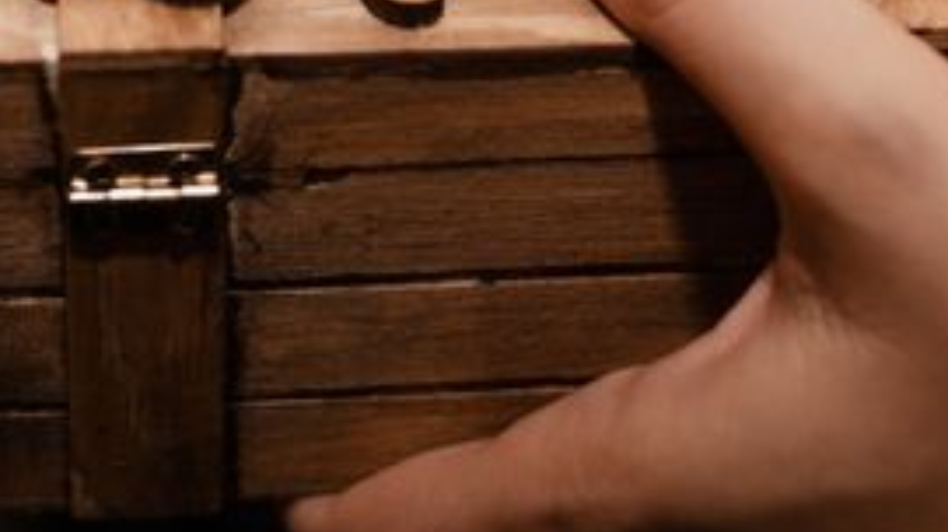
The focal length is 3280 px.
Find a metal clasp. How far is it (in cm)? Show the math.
Location: (145, 180)
Edges: (68, 187), (218, 173)
Size in pixels = √((218 − 68)² + (187 − 173)²) = 151 px
Actual size ≈ 1.8 cm
Depth = focal length × actual size / size in pixels = 3280 × 1.8 / 151 = 39.1 cm
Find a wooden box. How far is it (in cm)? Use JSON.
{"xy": [334, 127], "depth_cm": 39.2}
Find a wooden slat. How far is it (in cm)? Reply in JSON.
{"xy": [390, 225], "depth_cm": 40.3}
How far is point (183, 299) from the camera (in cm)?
40.5
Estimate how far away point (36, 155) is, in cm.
39.3
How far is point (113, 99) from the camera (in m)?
0.385
